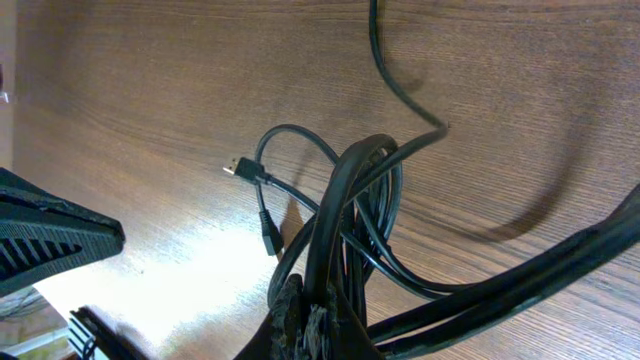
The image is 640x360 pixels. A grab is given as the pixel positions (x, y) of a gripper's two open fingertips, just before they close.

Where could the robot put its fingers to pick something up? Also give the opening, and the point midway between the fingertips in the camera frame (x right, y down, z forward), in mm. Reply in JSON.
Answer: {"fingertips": [[252, 237], [292, 228]], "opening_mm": 55, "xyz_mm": [-46, 56, 330]}

